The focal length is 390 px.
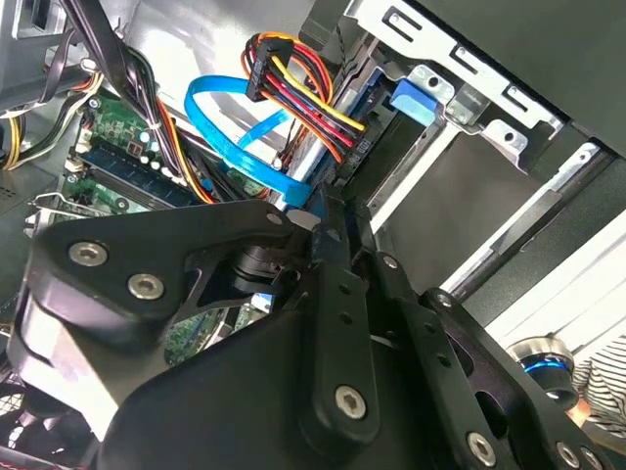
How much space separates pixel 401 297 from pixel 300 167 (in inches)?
3.19

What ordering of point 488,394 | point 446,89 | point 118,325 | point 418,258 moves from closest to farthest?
point 118,325 → point 488,394 → point 446,89 → point 418,258

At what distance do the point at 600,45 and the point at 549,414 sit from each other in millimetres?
104

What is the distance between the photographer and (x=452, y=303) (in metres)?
0.119

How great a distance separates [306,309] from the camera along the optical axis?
0.280ft

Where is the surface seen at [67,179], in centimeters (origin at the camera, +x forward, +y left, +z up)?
(32.2, 20.4, 4.5)

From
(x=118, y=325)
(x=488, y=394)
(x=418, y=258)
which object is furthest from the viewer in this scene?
(x=418, y=258)

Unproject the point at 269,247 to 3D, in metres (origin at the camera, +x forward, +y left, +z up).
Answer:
(0.108, 0.012, -0.004)

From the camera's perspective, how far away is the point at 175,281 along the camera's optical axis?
7.4cm

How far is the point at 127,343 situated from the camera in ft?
0.221

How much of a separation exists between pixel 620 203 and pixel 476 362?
0.088 meters

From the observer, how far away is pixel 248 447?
0.057 meters

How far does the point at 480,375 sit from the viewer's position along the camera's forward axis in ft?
0.325

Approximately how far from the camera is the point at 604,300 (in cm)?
37.4

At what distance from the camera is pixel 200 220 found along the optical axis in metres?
0.093

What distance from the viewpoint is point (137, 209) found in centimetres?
33.5

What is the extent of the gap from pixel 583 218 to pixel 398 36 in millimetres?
94

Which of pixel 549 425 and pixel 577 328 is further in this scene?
pixel 577 328

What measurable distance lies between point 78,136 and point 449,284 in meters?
0.292

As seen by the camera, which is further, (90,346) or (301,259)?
(301,259)

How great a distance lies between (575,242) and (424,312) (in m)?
0.088

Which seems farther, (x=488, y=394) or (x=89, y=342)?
(x=488, y=394)

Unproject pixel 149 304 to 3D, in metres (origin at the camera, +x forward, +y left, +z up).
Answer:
(0.068, 0.028, -0.012)
